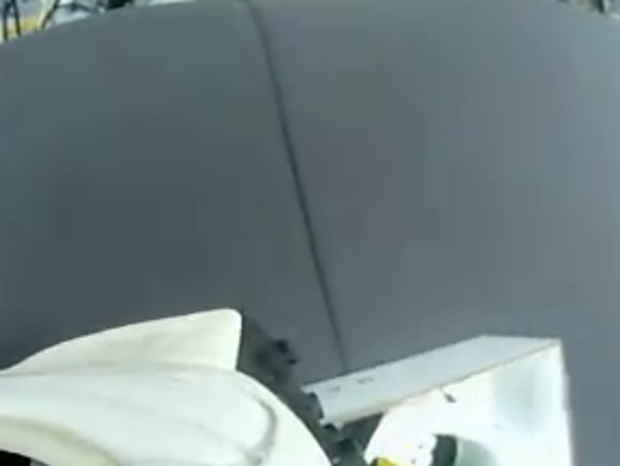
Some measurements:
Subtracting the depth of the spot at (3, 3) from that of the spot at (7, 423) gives -825 mm.
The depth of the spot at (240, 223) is 364 mm.
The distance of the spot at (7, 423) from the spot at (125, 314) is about 278 mm.
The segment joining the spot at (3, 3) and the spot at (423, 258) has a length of 1214 mm.
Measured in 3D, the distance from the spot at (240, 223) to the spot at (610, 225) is 418 mm.
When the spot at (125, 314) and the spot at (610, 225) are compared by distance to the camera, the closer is the spot at (125, 314).
